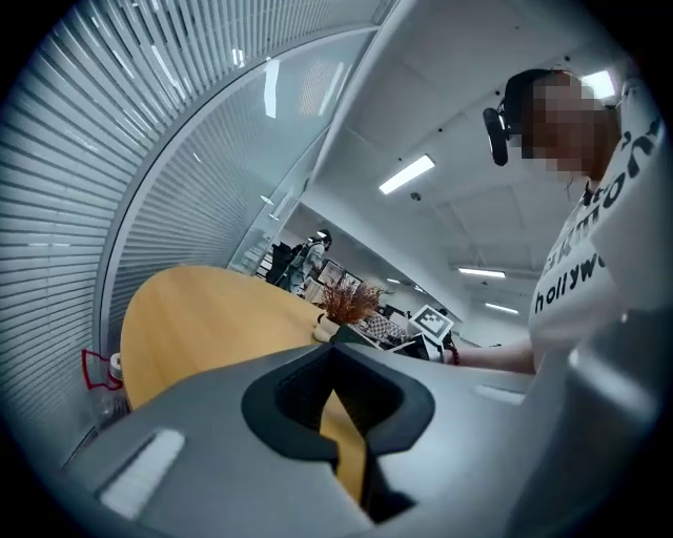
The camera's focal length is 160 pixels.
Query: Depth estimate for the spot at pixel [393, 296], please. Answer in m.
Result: 4.84 m
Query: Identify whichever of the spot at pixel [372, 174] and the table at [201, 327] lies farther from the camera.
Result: the spot at pixel [372, 174]
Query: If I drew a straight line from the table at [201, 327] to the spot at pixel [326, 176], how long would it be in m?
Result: 4.17 m
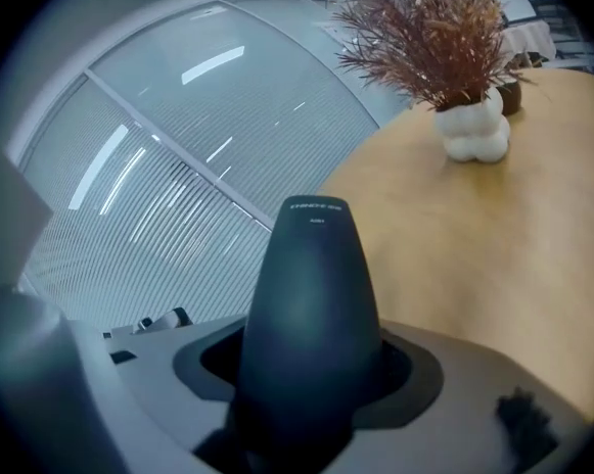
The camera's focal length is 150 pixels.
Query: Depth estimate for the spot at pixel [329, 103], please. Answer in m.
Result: 0.80 m
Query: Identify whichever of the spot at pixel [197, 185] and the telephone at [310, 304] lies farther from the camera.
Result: the spot at pixel [197, 185]
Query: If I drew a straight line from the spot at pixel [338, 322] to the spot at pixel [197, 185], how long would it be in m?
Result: 0.70 m
